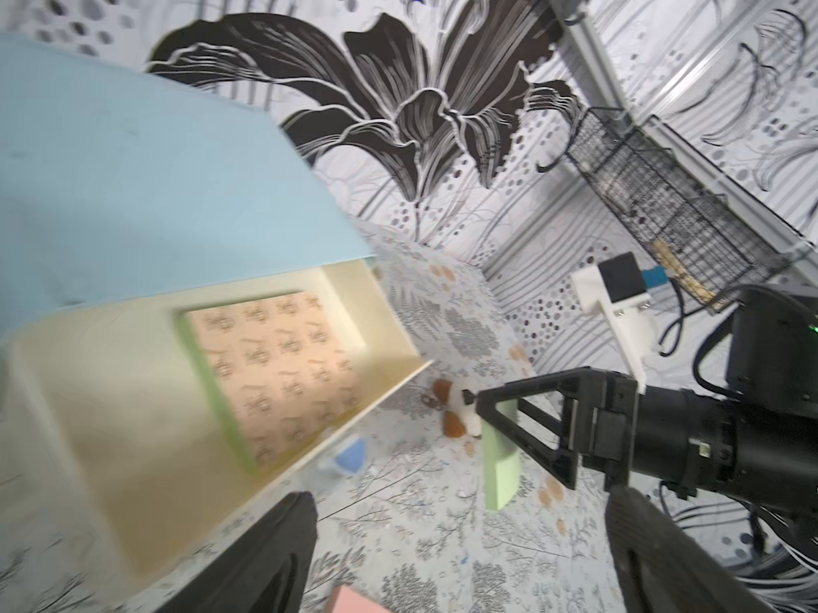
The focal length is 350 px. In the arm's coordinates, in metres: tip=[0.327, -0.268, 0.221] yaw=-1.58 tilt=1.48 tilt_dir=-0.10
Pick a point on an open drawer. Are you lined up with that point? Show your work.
Open drawer: at (119, 434)
Going straight down, the gripper lands at: (354, 566)
Offset right in the image ≈ -0.084 m
Offset up in the image ≈ 0.034 m
Image right, in the arm's axes = (cos(yaw), sin(yaw)) = (cos(-1.58), sin(-1.58)) = (-0.009, -1.000)
Image up, in the arm's axes = (-sin(yaw), cos(yaw)) = (1.000, -0.009)
Move = offset right × image right + offset up × image up = -0.084 × (-0.009, -1.000) + 0.034 × (1.000, -0.009) = (0.035, 0.084) m
New position = tip + move = (0.327, -0.268) + (0.035, 0.084) = (0.362, -0.184) m
Length of the move = √(0.035² + 0.084²) = 0.091 m
Lined up (within 0.02 m)? 0.091 ≥ 0.02, so no
